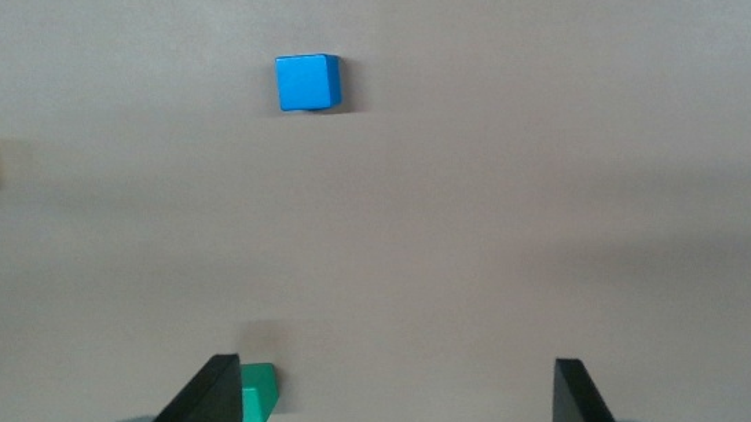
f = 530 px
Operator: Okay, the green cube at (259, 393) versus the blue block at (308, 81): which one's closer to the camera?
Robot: the blue block
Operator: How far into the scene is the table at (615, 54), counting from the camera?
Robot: 52.1cm
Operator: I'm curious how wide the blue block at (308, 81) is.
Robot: 6.3cm
